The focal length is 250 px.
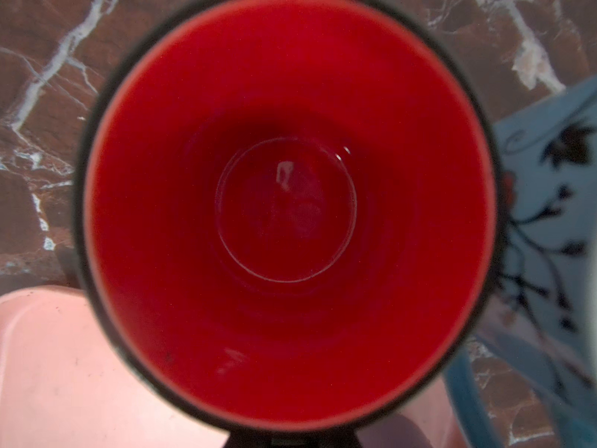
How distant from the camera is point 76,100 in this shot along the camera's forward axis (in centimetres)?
12.1

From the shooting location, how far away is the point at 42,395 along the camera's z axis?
0.415ft

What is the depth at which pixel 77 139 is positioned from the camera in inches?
4.81

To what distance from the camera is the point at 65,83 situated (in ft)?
0.39

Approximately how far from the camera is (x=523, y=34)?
147 mm

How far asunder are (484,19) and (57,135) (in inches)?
9.11

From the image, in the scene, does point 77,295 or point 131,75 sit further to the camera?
point 77,295

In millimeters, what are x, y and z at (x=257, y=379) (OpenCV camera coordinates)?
(-11, 38, 66)

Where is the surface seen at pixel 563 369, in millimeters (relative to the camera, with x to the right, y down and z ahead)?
(51, 26, 50)

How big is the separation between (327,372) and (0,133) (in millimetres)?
180

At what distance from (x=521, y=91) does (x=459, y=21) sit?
0.170ft

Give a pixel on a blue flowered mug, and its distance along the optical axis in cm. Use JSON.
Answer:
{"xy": [560, 194], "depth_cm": 4.8}

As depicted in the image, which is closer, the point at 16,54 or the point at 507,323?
the point at 507,323

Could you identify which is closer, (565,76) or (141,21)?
(141,21)

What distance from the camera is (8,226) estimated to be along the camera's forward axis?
12.1cm

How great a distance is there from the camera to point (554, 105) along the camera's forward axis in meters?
0.06

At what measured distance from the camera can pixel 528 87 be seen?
150 mm

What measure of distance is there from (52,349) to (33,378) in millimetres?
18
